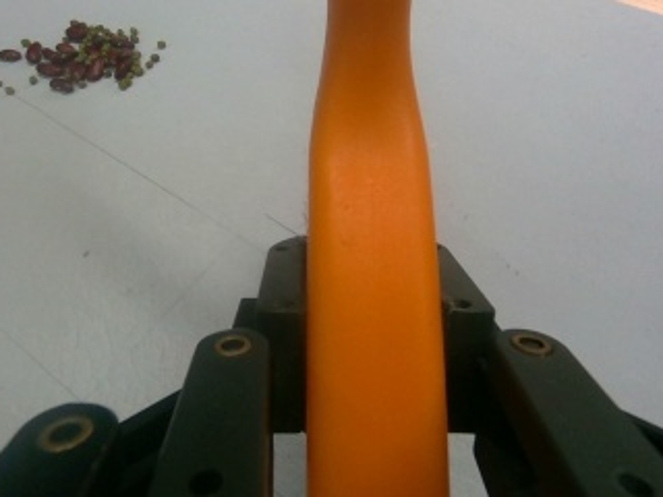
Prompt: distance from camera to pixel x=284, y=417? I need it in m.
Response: 0.078 m.

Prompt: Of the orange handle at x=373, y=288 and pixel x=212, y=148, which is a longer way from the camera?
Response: Pixel x=212, y=148.

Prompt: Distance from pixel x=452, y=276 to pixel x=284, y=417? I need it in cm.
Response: 4.2 cm.

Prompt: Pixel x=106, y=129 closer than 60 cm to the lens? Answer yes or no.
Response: Yes.

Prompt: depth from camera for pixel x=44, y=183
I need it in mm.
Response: 217 mm.

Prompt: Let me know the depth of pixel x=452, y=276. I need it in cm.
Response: 9.1 cm.

